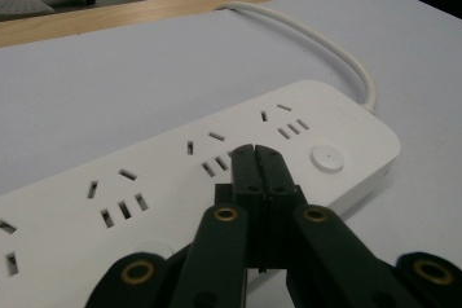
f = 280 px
I need the width of the round button @ (327, 156).
=> 1.4 centimeters
